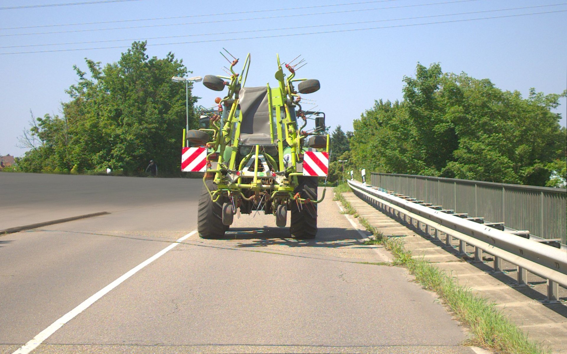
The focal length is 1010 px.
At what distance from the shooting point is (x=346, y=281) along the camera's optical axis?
504 inches

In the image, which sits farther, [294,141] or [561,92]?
[561,92]

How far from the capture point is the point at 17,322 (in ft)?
31.4

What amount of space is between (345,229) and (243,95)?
5.81 meters

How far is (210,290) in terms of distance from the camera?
39.0ft

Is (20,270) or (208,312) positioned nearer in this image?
(208,312)

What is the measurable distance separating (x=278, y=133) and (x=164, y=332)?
810 centimetres

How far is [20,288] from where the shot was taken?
12.1 meters

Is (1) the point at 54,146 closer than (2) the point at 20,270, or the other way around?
(2) the point at 20,270

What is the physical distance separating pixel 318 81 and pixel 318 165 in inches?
67.7

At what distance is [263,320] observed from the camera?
961 cm

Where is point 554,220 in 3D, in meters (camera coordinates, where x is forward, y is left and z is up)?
(13.75, -3.71, -0.64)

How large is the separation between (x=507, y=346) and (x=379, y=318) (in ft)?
6.80

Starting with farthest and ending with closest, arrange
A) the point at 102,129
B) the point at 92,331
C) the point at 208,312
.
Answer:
the point at 102,129 > the point at 208,312 > the point at 92,331

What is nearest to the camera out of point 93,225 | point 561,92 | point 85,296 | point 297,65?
point 85,296

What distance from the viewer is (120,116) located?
70.5m

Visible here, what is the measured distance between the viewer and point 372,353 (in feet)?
26.6

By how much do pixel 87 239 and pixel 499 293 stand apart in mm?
10349

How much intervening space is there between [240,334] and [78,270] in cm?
578

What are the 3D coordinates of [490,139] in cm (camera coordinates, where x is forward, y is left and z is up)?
(4428, -916, 147)

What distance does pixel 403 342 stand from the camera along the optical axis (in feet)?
28.5

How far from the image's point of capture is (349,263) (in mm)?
15063

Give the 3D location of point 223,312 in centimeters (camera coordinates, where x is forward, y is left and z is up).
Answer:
(1028, 59, -141)
